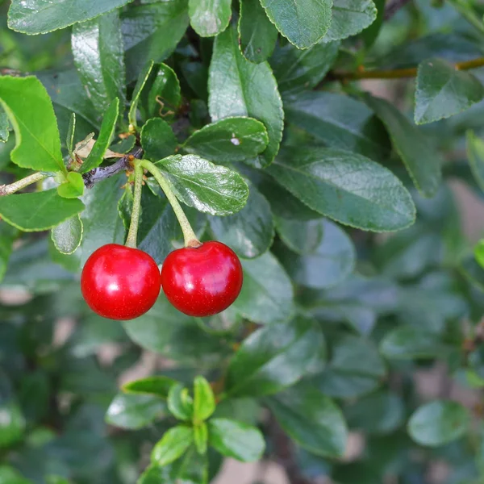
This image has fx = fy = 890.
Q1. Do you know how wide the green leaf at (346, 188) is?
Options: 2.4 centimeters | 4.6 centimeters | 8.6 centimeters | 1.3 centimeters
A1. 1.3 centimeters

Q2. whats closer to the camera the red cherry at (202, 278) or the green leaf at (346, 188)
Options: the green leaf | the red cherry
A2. the red cherry

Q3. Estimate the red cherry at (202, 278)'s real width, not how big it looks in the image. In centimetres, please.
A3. 1.3 centimeters.

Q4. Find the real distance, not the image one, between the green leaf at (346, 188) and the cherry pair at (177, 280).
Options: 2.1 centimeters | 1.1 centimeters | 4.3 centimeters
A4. 4.3 centimeters

